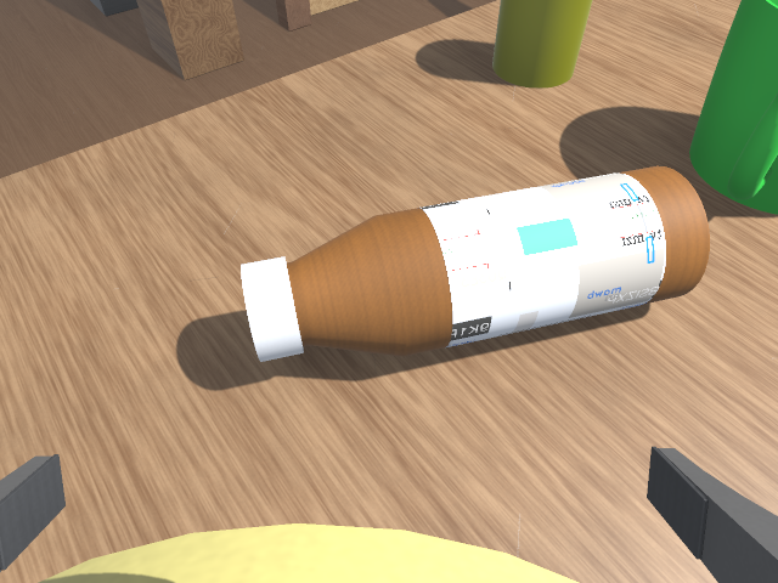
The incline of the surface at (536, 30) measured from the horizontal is 90 deg.
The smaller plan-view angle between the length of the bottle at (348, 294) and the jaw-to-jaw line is 14 deg.
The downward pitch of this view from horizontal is 49 deg.
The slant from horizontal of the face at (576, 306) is 89 deg.
